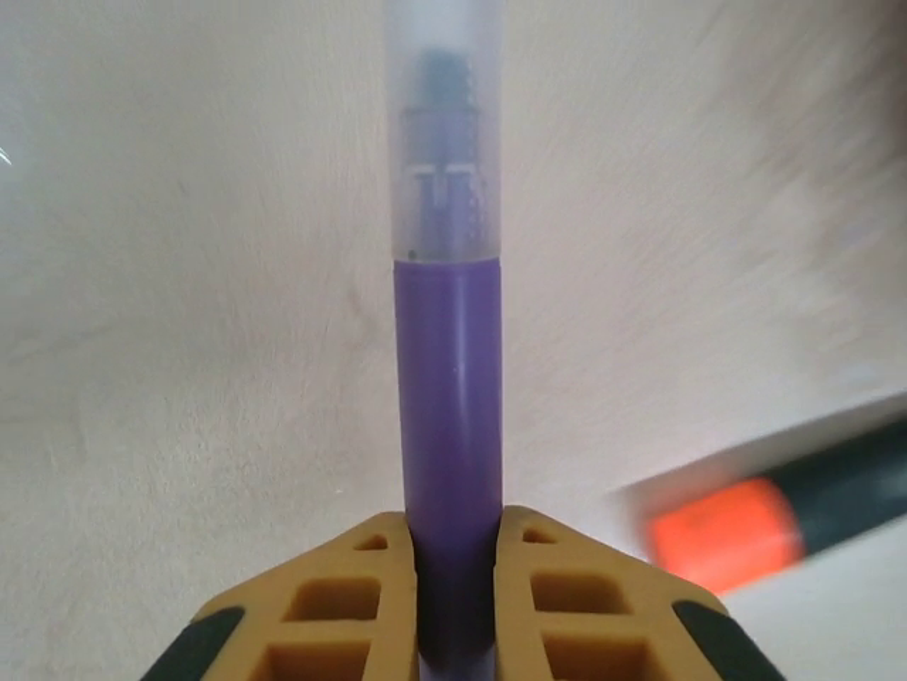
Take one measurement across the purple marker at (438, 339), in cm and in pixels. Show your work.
Real size: about 1.5 cm
Edges: (397, 339), (500, 339)
Size in the image = 500 - 397 = 103 px
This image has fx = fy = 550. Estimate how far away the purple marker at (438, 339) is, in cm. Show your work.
Distance = focal length * real size / size in the image = 550 * 1.5 / 103 = 8.0 cm
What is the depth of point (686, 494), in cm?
16.3
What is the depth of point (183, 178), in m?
0.147
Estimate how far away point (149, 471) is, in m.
0.151
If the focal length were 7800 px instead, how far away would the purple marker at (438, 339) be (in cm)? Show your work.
Distance = focal length * real size / size in the image = 7800 * 1.5 / 103 = 113.6 cm
